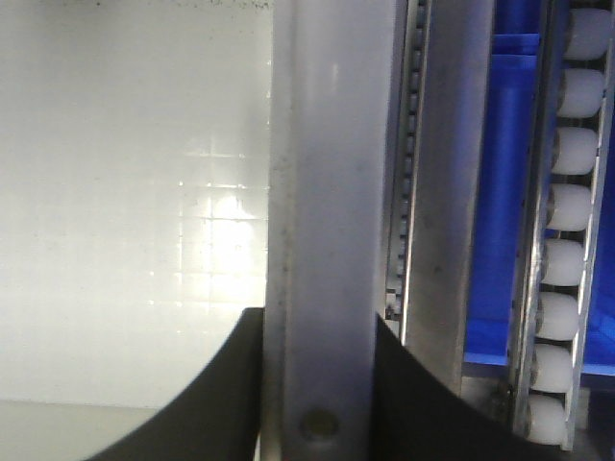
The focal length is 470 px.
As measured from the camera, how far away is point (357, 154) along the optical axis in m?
0.081

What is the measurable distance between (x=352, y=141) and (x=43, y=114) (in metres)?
0.270

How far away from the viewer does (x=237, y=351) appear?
9.5 centimetres

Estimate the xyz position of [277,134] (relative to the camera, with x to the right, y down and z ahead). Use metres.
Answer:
(-0.006, -0.014, 0.090)

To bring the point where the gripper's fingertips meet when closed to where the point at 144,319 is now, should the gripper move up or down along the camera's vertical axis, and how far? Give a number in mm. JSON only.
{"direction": "down", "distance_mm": 37}

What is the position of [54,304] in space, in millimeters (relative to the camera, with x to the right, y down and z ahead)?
(-158, 58, 299)

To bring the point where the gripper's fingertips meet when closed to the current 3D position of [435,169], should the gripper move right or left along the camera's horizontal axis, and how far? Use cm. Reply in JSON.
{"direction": "right", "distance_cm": 7.2}

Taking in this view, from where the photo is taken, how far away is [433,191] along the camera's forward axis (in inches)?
10.78

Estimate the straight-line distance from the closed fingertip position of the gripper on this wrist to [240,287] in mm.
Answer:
178

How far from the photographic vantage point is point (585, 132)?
0.301m

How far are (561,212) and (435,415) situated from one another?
27.1 cm

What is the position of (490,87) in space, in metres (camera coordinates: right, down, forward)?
(0.120, -0.083, 0.322)

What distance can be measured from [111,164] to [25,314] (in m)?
0.107

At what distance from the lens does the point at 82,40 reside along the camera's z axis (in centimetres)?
28.4

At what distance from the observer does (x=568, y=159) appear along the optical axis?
301mm

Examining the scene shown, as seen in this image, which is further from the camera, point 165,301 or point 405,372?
point 165,301

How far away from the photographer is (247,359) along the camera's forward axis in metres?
0.092

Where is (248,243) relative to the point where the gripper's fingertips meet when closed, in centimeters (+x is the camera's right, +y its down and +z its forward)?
(-3.7, -1.1, 16.9)

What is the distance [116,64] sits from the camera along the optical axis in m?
0.288

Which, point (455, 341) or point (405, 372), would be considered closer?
point (405, 372)

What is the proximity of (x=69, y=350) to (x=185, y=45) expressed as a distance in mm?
201

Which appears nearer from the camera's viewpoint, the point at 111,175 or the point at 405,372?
the point at 405,372

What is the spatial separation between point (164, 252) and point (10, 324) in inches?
4.15

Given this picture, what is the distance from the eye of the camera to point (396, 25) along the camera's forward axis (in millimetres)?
266

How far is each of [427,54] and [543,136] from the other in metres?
0.082
